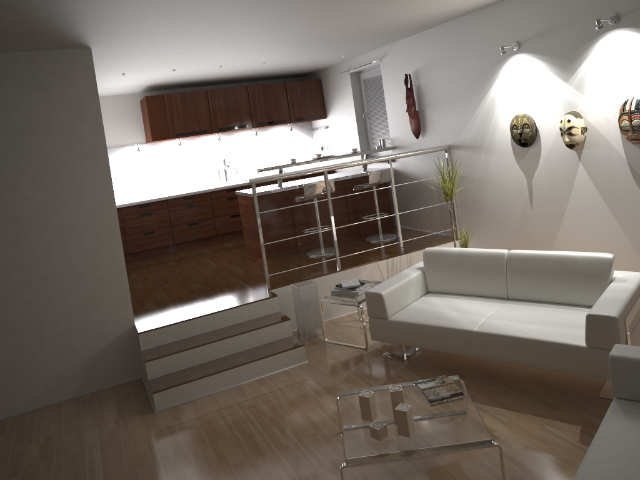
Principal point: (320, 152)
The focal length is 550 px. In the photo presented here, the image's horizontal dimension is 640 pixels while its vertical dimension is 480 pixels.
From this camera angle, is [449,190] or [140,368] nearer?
[140,368]

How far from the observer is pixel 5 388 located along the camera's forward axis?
422cm

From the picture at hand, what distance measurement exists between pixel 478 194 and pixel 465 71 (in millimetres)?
1290

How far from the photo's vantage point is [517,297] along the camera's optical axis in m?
4.08

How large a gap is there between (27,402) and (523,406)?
368 centimetres

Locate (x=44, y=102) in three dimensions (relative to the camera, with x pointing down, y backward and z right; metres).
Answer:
(-0.40, -4.39, -2.21)

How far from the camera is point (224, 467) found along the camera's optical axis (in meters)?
3.17

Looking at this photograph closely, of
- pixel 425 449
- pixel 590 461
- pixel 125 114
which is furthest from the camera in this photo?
pixel 125 114

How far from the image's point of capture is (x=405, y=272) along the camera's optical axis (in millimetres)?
4563

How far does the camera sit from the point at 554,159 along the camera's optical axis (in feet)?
15.7

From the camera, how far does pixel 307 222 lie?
22.0 ft

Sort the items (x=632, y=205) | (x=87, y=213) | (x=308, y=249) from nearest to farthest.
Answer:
(x=632, y=205) → (x=87, y=213) → (x=308, y=249)

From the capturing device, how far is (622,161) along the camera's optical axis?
4.19m

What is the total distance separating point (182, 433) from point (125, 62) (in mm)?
3471

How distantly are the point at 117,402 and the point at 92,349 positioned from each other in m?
0.52

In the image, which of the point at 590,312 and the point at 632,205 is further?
the point at 632,205

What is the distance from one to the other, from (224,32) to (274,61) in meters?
2.24

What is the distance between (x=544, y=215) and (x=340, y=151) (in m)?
3.96

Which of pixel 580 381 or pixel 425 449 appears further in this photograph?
pixel 580 381

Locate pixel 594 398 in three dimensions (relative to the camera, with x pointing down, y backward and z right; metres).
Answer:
(1.50, -3.34, 1.67)

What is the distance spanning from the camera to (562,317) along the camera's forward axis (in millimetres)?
3628

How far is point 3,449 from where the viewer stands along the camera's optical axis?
147 inches

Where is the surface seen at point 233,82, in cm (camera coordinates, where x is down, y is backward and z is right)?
(-110, -863, -136)
